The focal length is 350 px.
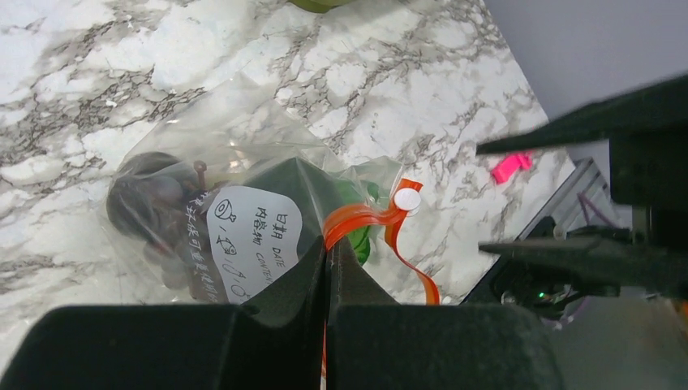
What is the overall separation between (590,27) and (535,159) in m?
0.237

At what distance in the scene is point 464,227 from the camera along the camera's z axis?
19.82 inches

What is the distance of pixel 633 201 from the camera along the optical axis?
184 mm

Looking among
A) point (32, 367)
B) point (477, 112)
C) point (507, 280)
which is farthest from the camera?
point (477, 112)

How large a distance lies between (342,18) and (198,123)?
25.6cm

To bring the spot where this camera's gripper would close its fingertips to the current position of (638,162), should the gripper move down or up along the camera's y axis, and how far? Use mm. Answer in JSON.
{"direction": "up", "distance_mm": 38}

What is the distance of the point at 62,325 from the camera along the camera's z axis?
1.28 inches

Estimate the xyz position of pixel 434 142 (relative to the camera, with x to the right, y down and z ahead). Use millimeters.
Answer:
(127, -82, 511)

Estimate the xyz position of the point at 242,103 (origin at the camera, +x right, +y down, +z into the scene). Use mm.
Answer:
(-115, -104, 383)

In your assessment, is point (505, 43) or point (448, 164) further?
point (505, 43)

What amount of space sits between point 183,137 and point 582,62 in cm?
67.2

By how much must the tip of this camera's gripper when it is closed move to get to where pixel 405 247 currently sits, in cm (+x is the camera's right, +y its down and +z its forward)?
(8.1, 4.2, 29.7)

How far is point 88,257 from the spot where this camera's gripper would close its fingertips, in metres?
0.253

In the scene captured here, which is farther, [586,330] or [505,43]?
[505,43]

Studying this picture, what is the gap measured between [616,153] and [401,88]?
13.54 inches

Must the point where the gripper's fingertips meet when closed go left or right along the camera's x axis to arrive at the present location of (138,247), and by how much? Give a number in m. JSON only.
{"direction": "left", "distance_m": 0.166}

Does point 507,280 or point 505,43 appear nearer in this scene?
point 507,280

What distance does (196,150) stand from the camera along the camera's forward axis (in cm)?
34.9

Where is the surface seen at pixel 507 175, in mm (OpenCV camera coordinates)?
(258, -38, 564)

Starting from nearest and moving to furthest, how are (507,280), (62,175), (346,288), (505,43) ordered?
(346,288)
(62,175)
(507,280)
(505,43)

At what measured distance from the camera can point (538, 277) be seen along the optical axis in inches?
20.75

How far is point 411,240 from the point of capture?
45.4 cm

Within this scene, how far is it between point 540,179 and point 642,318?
355mm

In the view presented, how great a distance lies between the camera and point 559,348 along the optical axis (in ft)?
1.774

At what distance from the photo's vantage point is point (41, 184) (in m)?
0.285

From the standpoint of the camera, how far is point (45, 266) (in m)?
0.275

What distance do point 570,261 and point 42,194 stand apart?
374 millimetres
